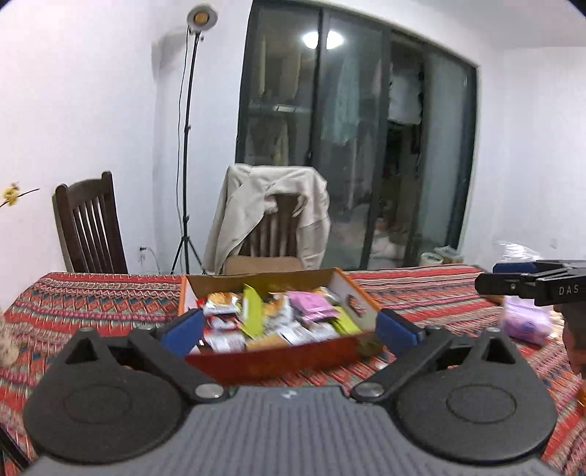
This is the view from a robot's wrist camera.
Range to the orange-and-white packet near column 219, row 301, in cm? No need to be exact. ~48 cm
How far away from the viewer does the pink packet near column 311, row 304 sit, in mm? ~489 mm
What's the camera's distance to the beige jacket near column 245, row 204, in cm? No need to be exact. ~124 cm
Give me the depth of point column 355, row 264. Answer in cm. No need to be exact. ~245 cm
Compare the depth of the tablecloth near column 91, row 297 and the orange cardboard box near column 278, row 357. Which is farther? the tablecloth
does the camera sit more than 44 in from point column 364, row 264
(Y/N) Y
